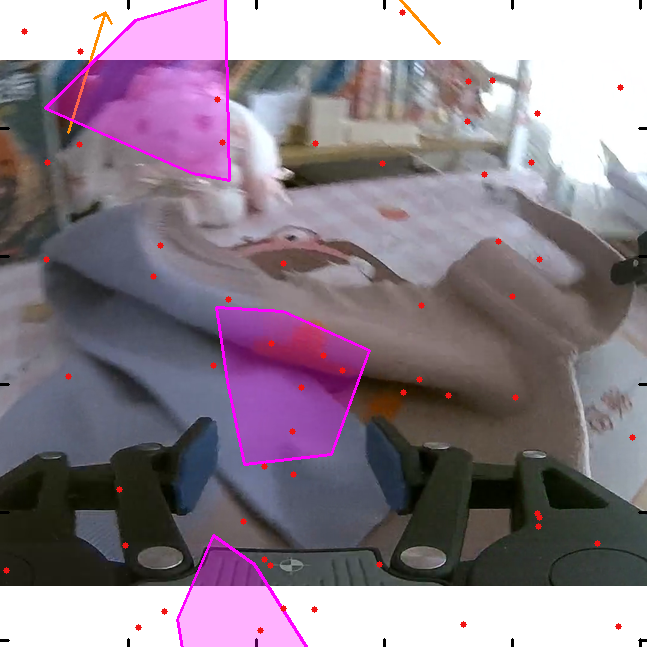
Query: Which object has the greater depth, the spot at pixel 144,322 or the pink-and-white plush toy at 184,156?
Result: pink-and-white plush toy at 184,156
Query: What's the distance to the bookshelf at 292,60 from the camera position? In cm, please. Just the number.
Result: 55.6
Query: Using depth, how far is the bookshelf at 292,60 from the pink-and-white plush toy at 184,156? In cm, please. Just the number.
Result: 26.8
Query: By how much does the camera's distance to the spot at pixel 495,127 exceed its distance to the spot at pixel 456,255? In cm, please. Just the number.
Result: 28.3
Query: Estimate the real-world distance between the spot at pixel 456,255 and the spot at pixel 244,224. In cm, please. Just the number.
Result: 23.2
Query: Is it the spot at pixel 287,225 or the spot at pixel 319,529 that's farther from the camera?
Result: spot at pixel 287,225
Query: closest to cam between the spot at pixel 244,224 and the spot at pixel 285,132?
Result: spot at pixel 244,224
